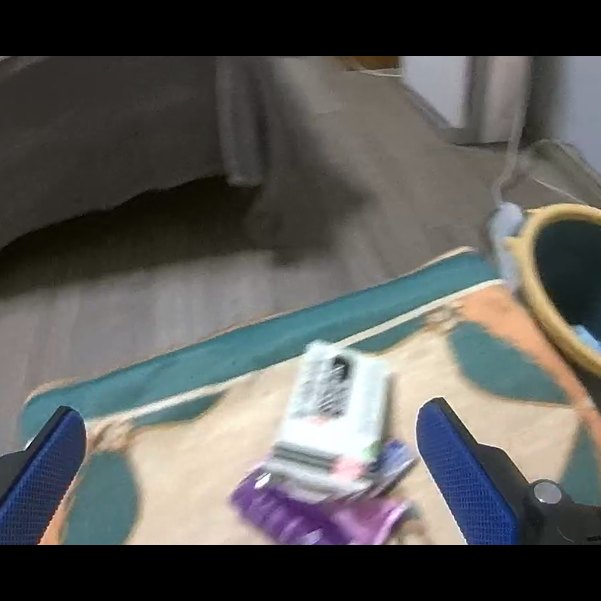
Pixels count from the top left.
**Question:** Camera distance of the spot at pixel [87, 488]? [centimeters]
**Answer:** It's about 29.9 cm away.

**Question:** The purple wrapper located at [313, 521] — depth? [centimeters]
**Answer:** Maybe 26.2 cm.

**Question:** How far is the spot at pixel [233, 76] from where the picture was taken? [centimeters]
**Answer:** The depth is 59.1 cm.

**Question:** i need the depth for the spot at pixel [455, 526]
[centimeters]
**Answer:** I'd say 27.2 cm.

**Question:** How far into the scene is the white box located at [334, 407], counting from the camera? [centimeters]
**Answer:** 31.0 cm or so.

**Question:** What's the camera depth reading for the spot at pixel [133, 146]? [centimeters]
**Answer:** About 65.9 cm.

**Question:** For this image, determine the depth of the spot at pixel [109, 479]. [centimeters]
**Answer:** Its depth is about 30.6 cm.

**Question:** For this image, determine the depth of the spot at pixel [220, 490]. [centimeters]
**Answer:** The camera is 30.6 cm from the spot at pixel [220, 490].

